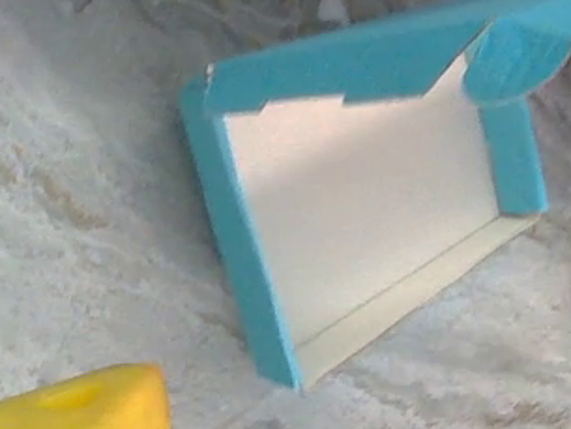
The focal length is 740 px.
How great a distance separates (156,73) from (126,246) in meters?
0.075

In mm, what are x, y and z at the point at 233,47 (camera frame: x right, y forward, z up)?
(-25, 345, 79)

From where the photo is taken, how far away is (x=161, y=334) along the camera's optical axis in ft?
1.060

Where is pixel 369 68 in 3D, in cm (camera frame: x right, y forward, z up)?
(2.4, 20.7, 4.2)

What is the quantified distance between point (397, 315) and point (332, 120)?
4.18 inches

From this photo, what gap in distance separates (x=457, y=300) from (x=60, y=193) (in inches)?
8.93

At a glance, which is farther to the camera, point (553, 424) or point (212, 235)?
point (553, 424)

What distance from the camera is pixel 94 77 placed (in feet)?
1.017

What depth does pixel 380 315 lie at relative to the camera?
381 mm

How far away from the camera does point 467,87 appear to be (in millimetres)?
180

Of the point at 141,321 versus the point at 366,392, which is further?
the point at 366,392

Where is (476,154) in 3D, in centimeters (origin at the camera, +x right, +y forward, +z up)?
(11.4, 43.2, 3.6)

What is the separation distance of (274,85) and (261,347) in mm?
134

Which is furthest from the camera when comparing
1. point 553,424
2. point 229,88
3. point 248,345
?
point 553,424

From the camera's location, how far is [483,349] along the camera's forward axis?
42.8 centimetres

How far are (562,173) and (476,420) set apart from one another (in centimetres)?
17.1

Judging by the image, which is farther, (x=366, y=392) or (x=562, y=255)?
(x=562, y=255)

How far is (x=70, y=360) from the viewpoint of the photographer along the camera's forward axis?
303mm

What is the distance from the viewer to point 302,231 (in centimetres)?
36.1

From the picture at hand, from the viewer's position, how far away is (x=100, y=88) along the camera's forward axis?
0.311m

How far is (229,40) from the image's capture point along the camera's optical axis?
34.4cm

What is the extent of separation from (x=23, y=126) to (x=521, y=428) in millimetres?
327

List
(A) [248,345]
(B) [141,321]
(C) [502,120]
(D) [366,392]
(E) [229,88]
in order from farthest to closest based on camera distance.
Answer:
1. (C) [502,120]
2. (D) [366,392]
3. (A) [248,345]
4. (B) [141,321]
5. (E) [229,88]
